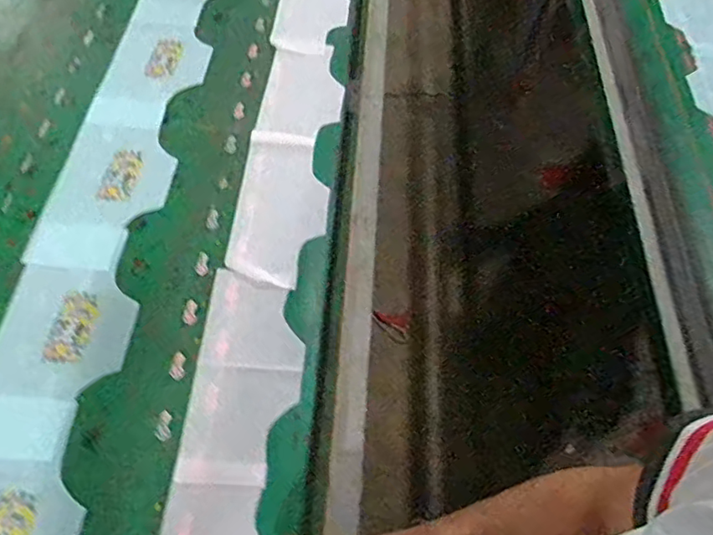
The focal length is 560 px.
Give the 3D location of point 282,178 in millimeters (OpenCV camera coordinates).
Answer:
(-118, -141, 884)

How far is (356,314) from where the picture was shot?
78.6 cm

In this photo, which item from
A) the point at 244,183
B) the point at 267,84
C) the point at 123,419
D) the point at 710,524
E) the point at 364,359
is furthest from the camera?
the point at 267,84

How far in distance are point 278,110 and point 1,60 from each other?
521 millimetres

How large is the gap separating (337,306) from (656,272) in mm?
517

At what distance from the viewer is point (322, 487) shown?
66.6 cm

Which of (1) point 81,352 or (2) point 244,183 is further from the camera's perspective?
(2) point 244,183

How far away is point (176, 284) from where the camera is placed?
2.575ft

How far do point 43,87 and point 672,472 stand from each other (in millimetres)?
1073

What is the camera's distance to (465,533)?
1.712 ft

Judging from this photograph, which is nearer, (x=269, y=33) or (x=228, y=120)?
(x=228, y=120)

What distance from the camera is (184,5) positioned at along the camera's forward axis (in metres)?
1.120

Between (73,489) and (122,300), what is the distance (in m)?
0.245

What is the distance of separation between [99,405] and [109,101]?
1.773 feet

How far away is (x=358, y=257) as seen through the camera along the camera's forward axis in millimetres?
827

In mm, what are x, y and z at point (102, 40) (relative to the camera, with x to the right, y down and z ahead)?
(-480, -428, 1050)

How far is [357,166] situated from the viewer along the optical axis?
2.969 ft

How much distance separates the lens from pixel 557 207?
943 millimetres

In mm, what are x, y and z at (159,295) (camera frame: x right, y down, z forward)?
(-274, 39, 774)

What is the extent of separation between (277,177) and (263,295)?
21.2 centimetres

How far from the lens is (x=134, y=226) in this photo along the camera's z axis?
0.834 meters

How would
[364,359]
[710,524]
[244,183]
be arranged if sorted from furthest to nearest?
[244,183] > [364,359] > [710,524]

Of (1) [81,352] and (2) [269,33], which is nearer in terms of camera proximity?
(1) [81,352]
